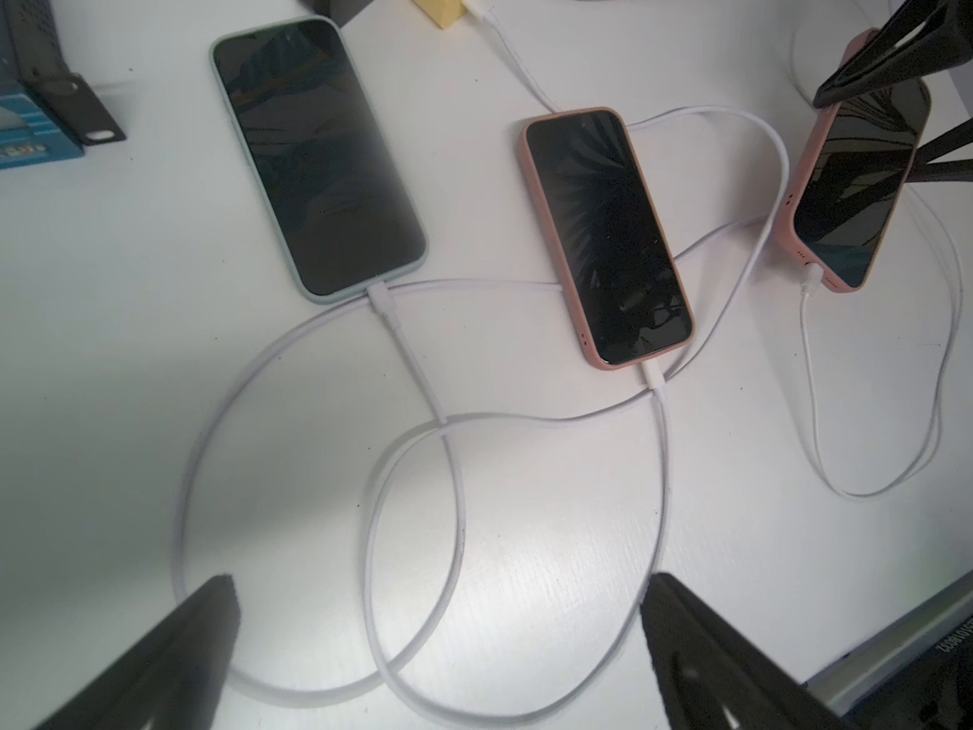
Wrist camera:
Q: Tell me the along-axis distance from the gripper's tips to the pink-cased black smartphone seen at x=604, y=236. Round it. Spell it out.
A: Eight inches.
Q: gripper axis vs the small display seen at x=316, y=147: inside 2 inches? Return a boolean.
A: False
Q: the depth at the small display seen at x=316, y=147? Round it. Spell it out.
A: Nine inches.
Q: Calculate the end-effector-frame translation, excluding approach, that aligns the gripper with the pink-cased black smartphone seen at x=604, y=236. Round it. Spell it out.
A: Four inches right, one inch up.
